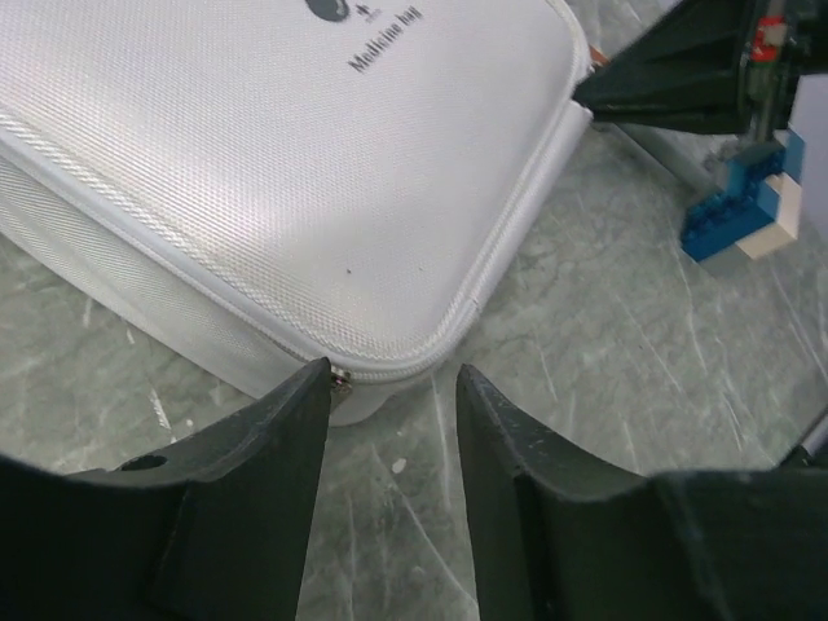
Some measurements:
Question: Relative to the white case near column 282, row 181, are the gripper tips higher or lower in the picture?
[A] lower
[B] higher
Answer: [A] lower

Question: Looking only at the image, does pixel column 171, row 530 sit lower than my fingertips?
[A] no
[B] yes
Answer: [B] yes

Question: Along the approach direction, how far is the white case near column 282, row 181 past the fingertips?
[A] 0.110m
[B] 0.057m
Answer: [B] 0.057m

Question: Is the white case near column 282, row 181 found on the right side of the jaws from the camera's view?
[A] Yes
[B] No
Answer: [B] No

